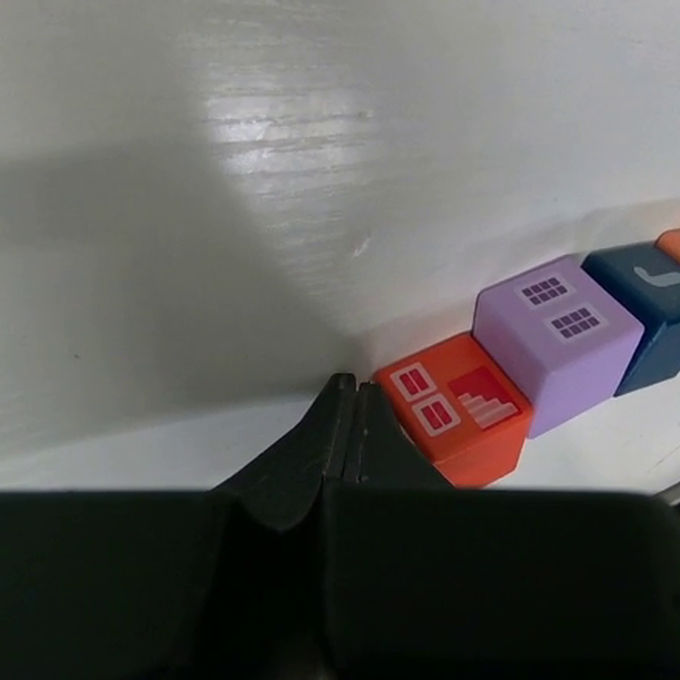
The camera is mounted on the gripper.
### Tap the purple block at 560,336 on its right side, camera view. Does the purple block at 560,336 end up farther or closer, relative to the dark blue block at 677,309?
(A) farther
(B) closer
(A) farther

### Rotate the picture so its right edge becomes the top. Is the dark blue block at 677,309 now above or below the purple block at 560,336?
(A) above
(B) below
(A) above

### A puck slides from the red-orange block at 461,410 horizontally toward the left border of the image. Will it go over the image's central vertical line?
(A) no
(B) yes
(B) yes

